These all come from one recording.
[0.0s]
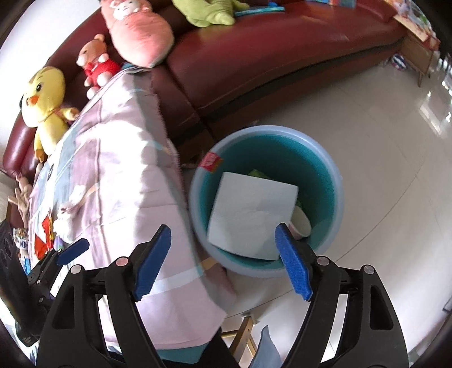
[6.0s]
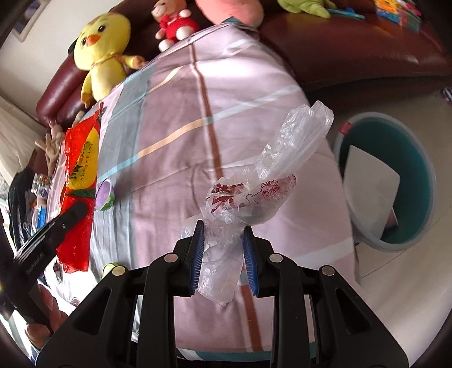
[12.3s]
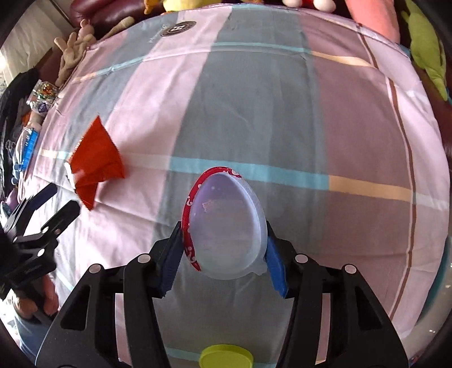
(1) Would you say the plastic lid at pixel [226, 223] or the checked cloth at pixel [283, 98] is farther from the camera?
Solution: the checked cloth
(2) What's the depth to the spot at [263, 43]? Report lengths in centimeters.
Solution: 20.2 centimetres
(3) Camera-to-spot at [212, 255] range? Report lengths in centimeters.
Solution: 9.9 centimetres
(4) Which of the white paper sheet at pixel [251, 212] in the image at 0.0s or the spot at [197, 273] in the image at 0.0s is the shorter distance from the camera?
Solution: the spot at [197, 273] in the image at 0.0s
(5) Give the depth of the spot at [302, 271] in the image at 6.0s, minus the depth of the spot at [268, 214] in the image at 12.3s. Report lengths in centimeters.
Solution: -7.8 centimetres
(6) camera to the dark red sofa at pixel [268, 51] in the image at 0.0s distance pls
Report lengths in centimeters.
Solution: 41.8 centimetres
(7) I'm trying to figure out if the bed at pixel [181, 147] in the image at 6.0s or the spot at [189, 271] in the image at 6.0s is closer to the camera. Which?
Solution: the spot at [189, 271] in the image at 6.0s
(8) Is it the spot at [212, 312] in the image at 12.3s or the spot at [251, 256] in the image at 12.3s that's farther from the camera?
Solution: the spot at [212, 312] in the image at 12.3s
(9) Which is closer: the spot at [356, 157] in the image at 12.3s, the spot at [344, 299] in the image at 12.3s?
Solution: the spot at [344, 299] in the image at 12.3s
